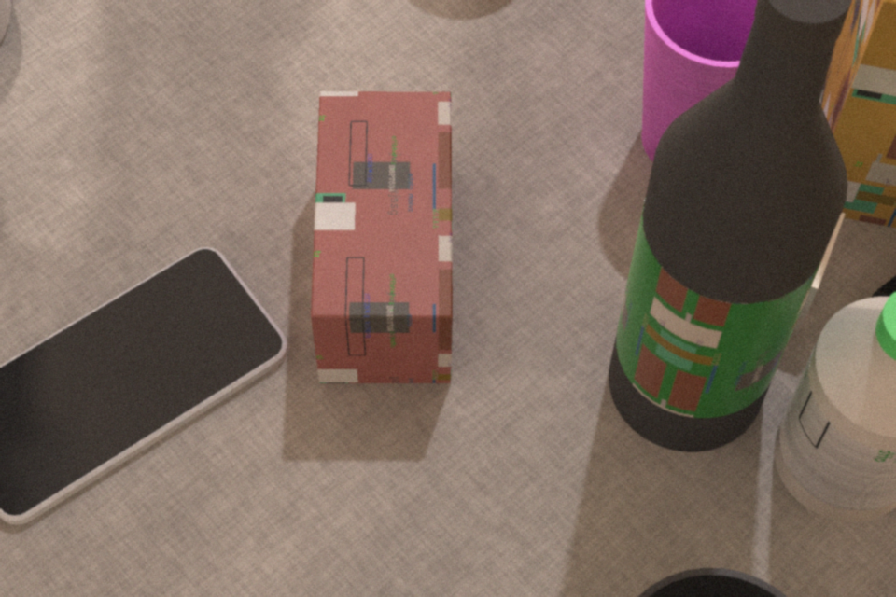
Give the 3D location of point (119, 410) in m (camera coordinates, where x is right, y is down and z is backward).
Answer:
(-0.157, 0.054, -0.802)

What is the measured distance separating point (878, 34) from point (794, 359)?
6.80 inches

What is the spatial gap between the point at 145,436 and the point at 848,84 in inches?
14.52

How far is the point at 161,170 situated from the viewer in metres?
0.876

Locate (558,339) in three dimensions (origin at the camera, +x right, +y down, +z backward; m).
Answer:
(0.055, 0.020, -0.832)

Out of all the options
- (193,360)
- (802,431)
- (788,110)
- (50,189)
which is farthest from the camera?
(50,189)

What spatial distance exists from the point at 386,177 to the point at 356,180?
0.048ft

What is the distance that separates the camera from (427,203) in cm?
78.6

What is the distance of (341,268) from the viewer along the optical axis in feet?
2.522

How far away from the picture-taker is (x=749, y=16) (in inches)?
32.75

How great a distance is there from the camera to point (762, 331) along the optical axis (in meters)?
0.698

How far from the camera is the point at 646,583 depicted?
30.41 inches

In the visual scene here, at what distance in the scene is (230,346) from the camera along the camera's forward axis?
819 millimetres

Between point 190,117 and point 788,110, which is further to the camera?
point 190,117

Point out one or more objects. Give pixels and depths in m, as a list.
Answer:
- box (383, 238): 0.776 m
- bottle (732, 237): 0.636 m

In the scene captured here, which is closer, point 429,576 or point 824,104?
point 429,576

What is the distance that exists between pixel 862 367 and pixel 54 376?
0.378 m

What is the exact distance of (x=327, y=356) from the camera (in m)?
0.793
